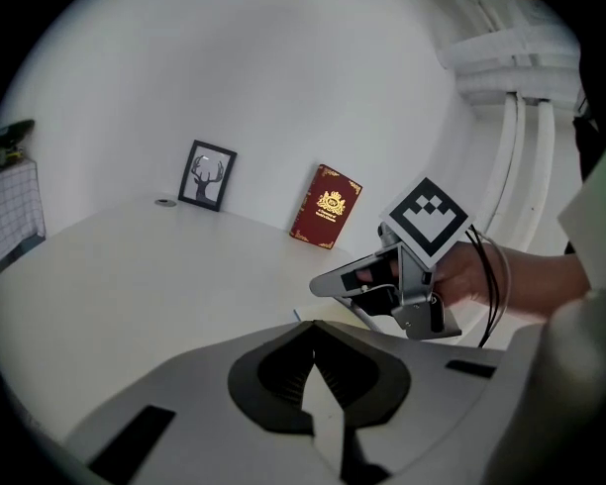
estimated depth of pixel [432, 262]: 10 centimeters
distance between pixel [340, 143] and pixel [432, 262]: 53 centimeters
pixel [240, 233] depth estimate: 40 centimeters
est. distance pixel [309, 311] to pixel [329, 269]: 20 centimeters
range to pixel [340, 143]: 47 centimeters
